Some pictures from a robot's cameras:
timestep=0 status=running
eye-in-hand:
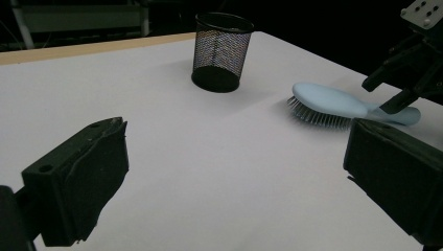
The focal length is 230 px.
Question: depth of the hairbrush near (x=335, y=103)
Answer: Looks like 31.2 centimeters.

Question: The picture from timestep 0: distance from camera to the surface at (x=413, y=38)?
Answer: It's 32.9 centimeters away.

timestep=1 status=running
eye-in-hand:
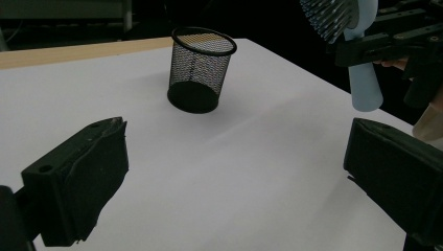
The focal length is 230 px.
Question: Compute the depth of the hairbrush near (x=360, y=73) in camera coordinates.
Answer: Roughly 22.8 centimeters.

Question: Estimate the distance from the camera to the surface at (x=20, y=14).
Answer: Looks like 126.0 centimeters.

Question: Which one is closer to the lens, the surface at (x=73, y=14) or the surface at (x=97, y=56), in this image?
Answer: The nearer one is the surface at (x=97, y=56).

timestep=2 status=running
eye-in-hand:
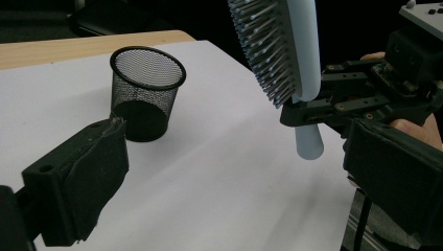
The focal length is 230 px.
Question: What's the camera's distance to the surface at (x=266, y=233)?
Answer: The camera is 28.5 centimeters from the surface at (x=266, y=233).

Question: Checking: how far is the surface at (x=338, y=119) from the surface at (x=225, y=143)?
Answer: roughly 19.8 centimeters

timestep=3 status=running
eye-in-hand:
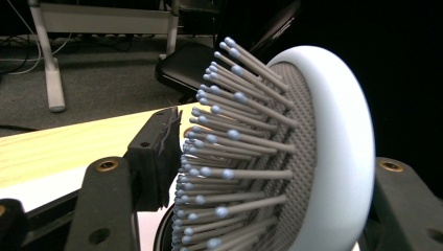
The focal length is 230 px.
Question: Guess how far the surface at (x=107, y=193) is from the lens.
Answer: About 6.6 centimeters from the camera.

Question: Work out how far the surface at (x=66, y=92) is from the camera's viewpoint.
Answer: It's roughly 125.9 centimeters from the lens.

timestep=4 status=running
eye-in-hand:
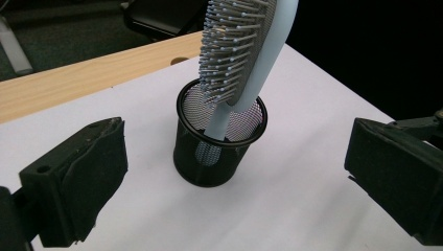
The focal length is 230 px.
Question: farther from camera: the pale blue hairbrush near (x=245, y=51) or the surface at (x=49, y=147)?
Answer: The surface at (x=49, y=147) is the farther one.

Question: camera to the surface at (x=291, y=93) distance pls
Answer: Maybe 42.1 centimeters.

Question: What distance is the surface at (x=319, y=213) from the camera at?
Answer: 28.3 centimeters.

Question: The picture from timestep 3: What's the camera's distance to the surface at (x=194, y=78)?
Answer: Around 90.6 centimeters.

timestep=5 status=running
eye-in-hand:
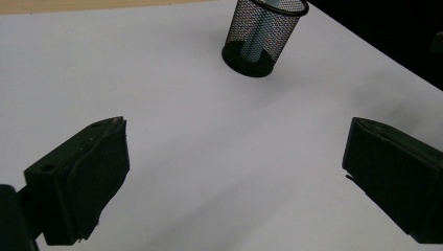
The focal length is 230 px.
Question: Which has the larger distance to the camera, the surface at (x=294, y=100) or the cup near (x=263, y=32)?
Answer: The more distant is the surface at (x=294, y=100).

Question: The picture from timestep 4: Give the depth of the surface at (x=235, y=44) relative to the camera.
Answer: Close to 14.1 centimeters.

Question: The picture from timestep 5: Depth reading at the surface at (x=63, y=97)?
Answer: 22.6 centimeters or so.

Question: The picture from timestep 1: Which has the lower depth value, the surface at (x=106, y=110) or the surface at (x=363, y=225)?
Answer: The closer one is the surface at (x=363, y=225).

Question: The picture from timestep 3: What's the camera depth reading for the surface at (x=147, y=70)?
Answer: 162.3 centimeters, roughly.

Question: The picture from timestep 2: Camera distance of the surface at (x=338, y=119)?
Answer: 20.6 centimeters from the camera.

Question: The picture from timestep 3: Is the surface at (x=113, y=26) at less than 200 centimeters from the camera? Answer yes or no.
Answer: Yes

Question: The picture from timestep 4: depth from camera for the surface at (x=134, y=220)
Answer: Around 23.2 centimeters.

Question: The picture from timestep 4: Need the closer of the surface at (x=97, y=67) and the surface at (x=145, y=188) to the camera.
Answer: The surface at (x=145, y=188) is nearer.

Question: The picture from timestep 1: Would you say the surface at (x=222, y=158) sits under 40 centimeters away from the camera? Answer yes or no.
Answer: Yes

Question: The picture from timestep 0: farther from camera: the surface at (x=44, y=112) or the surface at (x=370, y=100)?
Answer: The surface at (x=370, y=100) is more distant.

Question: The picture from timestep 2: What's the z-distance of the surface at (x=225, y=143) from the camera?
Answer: 37.3 centimeters from the camera.

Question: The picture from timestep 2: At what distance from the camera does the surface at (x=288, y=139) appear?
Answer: Maybe 44.6 centimeters.

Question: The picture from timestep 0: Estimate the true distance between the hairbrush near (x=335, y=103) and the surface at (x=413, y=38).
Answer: That's roughly 15.8 centimeters.

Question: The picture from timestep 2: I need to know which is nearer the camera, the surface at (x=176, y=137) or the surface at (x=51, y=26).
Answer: The nearer one is the surface at (x=176, y=137).

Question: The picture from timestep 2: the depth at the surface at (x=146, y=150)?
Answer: Maybe 30.8 centimeters.

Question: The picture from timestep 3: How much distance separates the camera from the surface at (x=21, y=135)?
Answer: 30.3 centimeters.

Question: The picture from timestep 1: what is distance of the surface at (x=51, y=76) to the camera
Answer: Somewhere near 32.7 centimeters.

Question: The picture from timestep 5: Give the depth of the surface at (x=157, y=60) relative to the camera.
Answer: The depth is 29.7 centimeters.

